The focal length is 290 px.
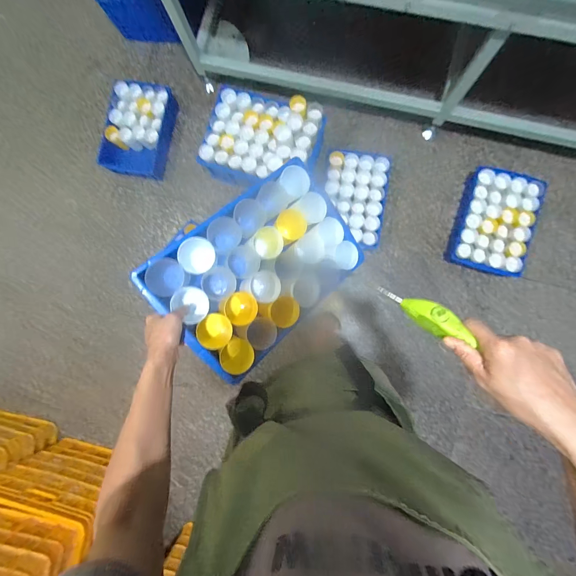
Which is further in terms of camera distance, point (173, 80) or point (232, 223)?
point (173, 80)

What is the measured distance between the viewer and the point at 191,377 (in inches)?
50.66

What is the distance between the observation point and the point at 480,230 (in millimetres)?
1131

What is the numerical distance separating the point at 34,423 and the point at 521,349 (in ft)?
5.401

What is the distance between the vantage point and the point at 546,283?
1167mm

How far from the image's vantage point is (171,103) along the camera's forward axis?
130.0 centimetres

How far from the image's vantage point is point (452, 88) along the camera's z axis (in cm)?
103.4

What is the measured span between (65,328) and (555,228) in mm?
2181

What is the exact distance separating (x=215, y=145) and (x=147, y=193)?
1.391 feet

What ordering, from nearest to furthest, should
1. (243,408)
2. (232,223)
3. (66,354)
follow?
(243,408) < (232,223) < (66,354)

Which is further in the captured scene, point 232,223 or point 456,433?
point 456,433

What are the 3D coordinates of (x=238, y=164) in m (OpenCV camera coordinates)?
(-0.195, -0.483, 1.123)

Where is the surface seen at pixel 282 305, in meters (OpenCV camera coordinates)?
(-0.011, 0.036, 0.583)

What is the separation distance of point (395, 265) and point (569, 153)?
30.31 inches

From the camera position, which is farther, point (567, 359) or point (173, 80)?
point (173, 80)

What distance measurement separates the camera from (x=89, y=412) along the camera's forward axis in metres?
1.335

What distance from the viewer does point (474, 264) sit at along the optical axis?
1.142 metres

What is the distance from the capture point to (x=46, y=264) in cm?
137.6

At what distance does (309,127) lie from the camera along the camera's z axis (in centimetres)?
105.9

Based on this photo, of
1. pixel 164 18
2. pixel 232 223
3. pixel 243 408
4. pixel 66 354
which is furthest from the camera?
pixel 66 354

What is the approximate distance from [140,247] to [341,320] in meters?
0.972

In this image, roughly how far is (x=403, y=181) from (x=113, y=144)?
1275mm

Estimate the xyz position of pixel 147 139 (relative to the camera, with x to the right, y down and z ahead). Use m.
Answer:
(-0.610, -0.646, 1.243)
